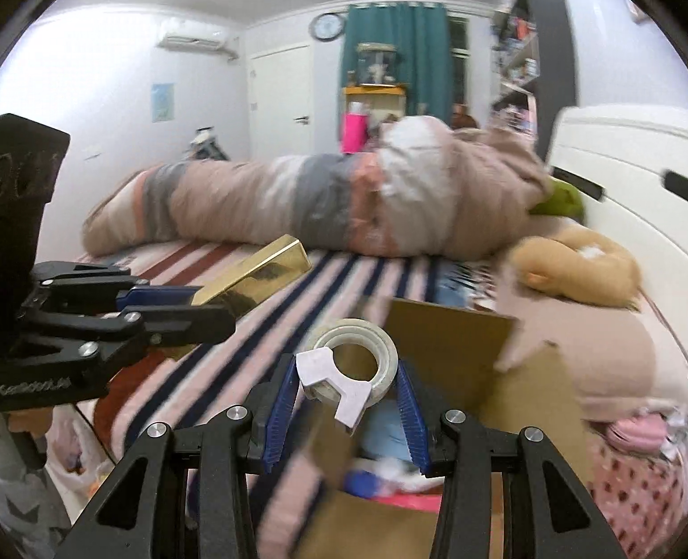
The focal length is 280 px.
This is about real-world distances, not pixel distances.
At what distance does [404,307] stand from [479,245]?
502 mm

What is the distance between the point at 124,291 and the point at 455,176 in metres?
0.607

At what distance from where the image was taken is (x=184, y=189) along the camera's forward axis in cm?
70.1

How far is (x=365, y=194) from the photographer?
0.645 metres

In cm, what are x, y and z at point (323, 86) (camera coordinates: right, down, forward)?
(-22.5, -223.6, 259.6)

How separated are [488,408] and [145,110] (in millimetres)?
2996

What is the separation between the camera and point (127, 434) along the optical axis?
0.254 meters

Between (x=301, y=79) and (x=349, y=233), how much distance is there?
3.014m

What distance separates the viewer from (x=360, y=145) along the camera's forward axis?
251.2cm

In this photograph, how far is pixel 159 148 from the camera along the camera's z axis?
198.5 centimetres

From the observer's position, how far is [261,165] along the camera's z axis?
0.719 meters

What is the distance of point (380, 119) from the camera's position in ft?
8.253

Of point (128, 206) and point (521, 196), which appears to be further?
point (128, 206)

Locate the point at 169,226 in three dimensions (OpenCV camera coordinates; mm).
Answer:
(-583, -185, 776)

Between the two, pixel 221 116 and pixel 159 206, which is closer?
pixel 159 206

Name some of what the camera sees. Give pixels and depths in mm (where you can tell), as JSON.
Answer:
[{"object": "tan plush toy", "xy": [579, 265]}, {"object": "white dispenser clip", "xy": [352, 367]}, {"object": "rolled duvet", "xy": [321, 207], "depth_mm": 667}, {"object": "open cardboard box", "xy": [454, 341], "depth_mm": 243}]

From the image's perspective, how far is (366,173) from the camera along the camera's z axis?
0.640m

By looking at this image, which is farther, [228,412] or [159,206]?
[159,206]
